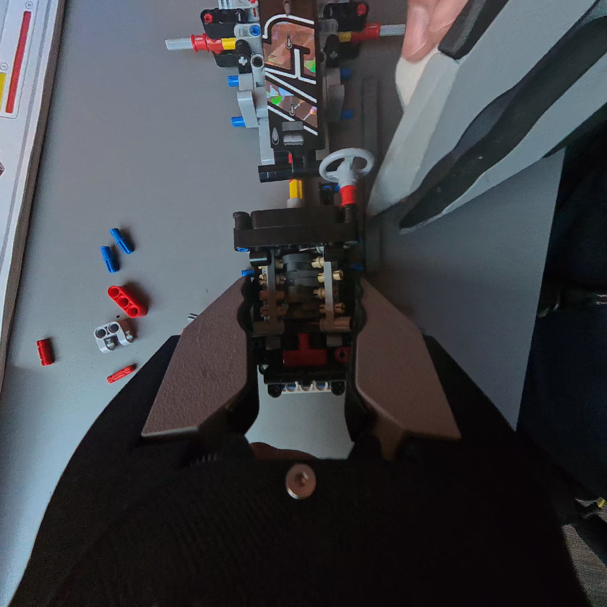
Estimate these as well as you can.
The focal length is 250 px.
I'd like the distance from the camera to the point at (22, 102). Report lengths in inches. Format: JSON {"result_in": 6.0}
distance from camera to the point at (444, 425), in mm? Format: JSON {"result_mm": 64}
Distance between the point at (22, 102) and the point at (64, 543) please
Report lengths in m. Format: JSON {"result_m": 0.234}
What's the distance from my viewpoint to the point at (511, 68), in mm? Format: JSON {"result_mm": 85}
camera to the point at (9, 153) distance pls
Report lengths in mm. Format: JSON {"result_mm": 153}
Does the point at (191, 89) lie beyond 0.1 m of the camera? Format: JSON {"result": true}
